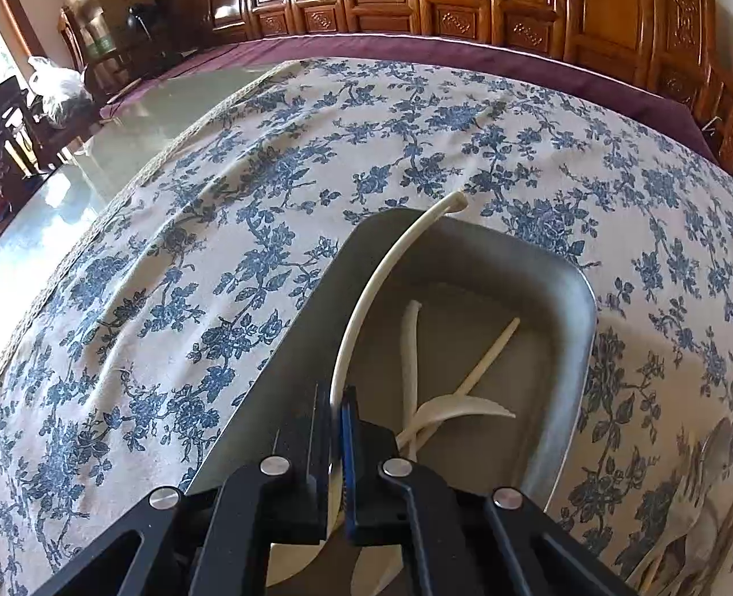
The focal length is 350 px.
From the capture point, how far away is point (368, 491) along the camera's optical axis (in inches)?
2.89

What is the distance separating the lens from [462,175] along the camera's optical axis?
0.886ft

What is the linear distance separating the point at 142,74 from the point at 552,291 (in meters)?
1.745

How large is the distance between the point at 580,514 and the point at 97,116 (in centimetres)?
185.3

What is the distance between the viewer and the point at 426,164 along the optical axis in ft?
0.923

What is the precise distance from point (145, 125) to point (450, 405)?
0.618m

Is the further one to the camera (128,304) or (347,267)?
(128,304)

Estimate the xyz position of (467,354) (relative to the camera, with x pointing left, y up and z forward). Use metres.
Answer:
(-0.055, -0.030, 0.185)

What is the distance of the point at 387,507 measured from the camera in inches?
2.72

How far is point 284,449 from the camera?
88 millimetres

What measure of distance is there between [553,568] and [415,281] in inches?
6.64

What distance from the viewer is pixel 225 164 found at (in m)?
0.326

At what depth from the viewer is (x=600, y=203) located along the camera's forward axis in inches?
9.60

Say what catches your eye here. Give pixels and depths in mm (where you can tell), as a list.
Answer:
- metal tray [586,302]: 141 mm
- white serving spoon [365,302]
- pale chopstick [489,357]: 180 mm
- fork [672,526]

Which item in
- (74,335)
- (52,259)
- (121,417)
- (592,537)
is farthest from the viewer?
(52,259)

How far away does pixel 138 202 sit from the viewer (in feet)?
1.036

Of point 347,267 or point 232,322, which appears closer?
point 347,267

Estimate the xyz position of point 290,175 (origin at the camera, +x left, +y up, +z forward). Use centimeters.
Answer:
(6.6, 10.9, 29.6)
